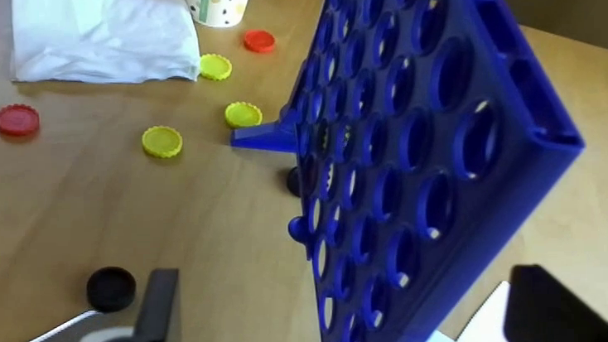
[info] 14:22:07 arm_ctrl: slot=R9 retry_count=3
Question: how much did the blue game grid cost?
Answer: can't tell from a photo

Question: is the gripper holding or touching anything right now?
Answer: it doesn't look like it's gripping anything, though the view doesn't make that certain.

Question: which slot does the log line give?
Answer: the log line gives slot R9.

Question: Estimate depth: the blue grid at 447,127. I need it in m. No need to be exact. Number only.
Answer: 0.22

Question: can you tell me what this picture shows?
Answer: a tilted blue connect four style grid over a wooden table, with red and yellow discs, a white cloth and part of a patterned cup around it.

